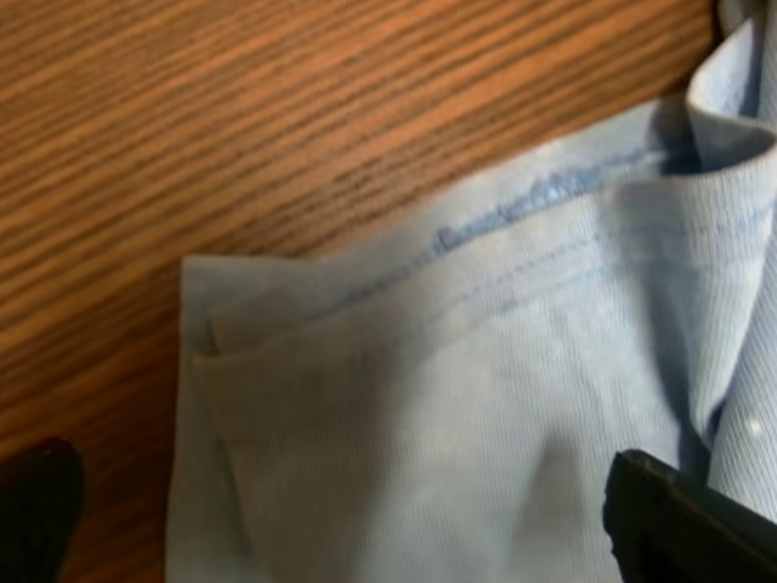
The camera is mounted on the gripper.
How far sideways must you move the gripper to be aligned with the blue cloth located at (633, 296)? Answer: right by 6.1 centimetres
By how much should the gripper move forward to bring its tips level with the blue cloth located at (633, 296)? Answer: ~3.3 centimetres
